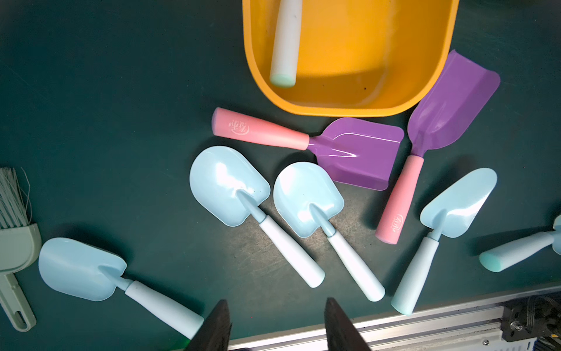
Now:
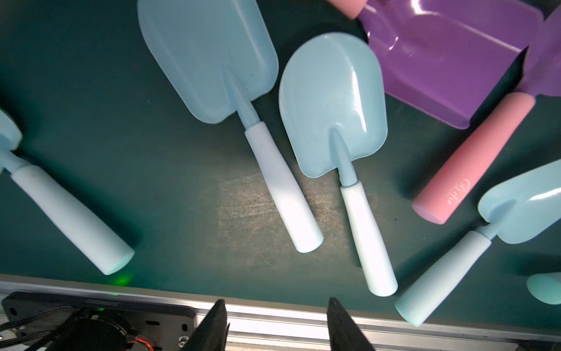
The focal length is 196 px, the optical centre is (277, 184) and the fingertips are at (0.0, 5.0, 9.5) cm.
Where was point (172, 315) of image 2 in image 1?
out of view
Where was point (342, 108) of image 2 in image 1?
[312, 194]
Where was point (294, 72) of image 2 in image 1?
[279, 186]
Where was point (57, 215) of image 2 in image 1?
[155, 309]
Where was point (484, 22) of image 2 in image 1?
[374, 133]
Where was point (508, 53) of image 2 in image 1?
[394, 144]
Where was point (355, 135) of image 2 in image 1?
[325, 205]
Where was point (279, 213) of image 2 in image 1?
[292, 263]
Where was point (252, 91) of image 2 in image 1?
[257, 200]
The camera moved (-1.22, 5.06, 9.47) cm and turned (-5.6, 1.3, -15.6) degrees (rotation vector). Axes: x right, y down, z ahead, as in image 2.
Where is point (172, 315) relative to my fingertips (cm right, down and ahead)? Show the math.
In image 1: out of view, so can't triangulate
Estimated depth ≈ 22.1 cm
Right of the camera ≈ -11.9 cm
Down from the camera ≈ 13.8 cm
From the fingertips = (right, down, depth) - fingertips = (-11.9, 13.8, 22.1) - (0.0, 5.0, 9.5) = (-11.9, 8.8, 12.6) cm
Between the fingers? no
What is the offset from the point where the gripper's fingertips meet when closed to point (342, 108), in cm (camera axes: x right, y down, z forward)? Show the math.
In image 1: (312, 194)
Lens distortion: small
Corrected for the turn = (312, 194) rotated by (5.6, -1.3, 15.6) degrees = (306, 183)
Disparity in y = 183 - 108 = 75 px
Pixels from centre = 183 - 184 = -1 px
Depth = (focal length · move down - pixels from centre · move ahead) / disparity = (196 · 5.06 - (-1) · 9.47) / 75 = (991.76 - (-9.47)) / 75 = 1001.23 / 75 = 13.3 cm
Right of the camera ≈ 4.4 cm
Down from the camera ≈ -4.8 cm
From the fingertips = (right, down, depth) - fingertips = (4.4, -4.8, 13.3) - (0.0, 5.0, 9.5) = (4.4, -9.8, 3.8) cm
Between the fingers? no
